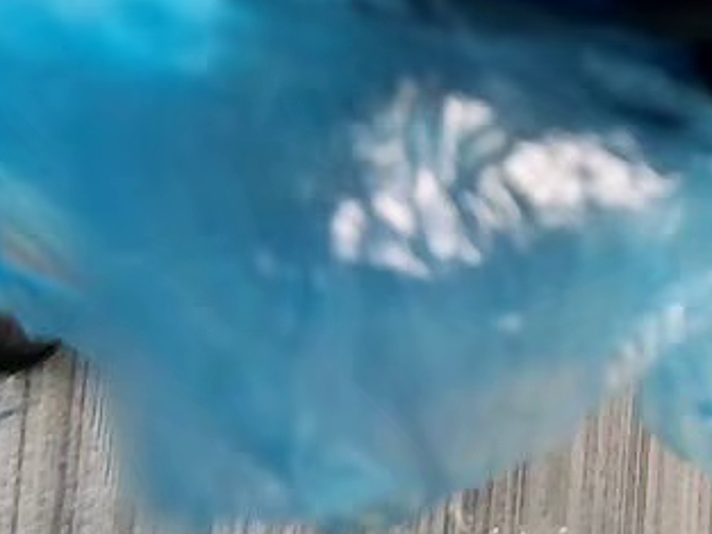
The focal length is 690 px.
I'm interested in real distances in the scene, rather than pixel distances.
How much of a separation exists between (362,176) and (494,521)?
62.7cm

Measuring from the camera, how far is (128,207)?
74 mm

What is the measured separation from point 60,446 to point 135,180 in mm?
556

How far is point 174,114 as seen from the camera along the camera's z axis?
70 mm

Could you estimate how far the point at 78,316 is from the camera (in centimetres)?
8.0

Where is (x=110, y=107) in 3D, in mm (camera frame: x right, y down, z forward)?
(-20, -13, 69)

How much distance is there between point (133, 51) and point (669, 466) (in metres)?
0.749

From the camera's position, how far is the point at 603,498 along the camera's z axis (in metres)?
0.660

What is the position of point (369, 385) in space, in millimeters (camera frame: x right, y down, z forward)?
(2, 13, 78)

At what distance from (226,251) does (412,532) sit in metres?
0.592

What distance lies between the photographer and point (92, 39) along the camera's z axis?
67 mm

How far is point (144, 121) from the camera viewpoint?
0.070 metres

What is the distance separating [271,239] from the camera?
7.4 cm

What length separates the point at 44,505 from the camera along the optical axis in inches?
22.22

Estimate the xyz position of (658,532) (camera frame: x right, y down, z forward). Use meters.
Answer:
(0.321, 0.284, 0.670)

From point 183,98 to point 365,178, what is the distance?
17 mm

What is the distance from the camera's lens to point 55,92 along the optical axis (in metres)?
0.068

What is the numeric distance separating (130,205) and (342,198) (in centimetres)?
2.0
